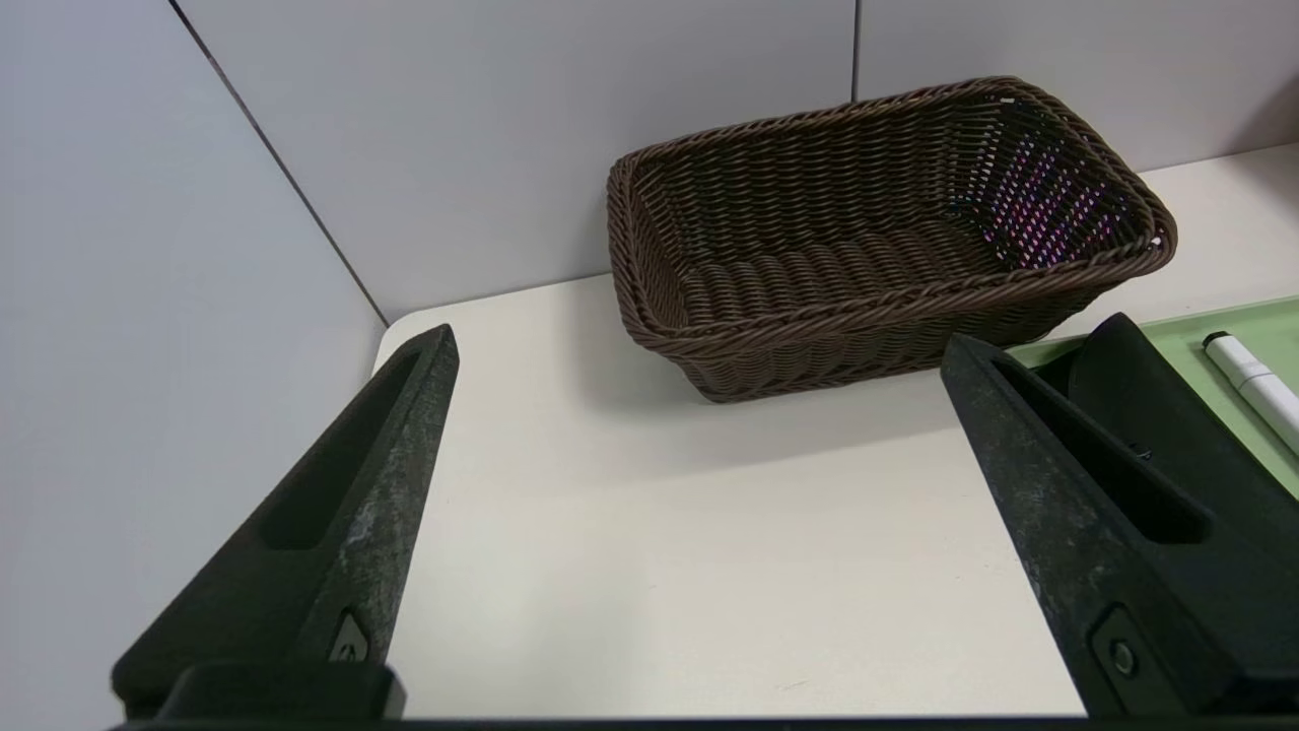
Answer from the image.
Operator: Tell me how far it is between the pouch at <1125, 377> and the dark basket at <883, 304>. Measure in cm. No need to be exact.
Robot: I'd say 14 cm.
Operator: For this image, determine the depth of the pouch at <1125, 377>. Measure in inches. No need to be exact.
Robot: The depth is 14 in.
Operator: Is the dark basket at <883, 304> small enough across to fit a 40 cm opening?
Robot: Yes.
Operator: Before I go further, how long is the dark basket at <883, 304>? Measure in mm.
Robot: close to 299 mm
